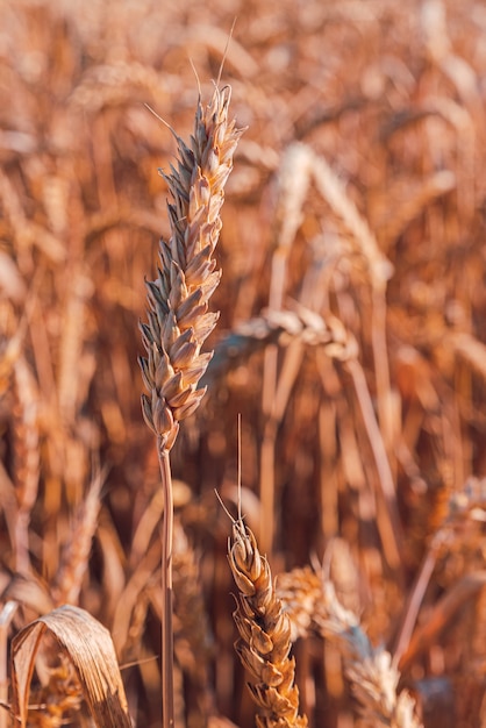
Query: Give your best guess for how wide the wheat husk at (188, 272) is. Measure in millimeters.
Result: 15
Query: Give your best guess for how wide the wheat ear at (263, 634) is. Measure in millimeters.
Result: 14
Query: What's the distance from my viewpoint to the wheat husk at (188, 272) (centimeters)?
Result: 31.7
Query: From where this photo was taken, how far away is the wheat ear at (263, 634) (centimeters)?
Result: 32.3
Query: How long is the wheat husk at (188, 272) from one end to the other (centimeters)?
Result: 9.2
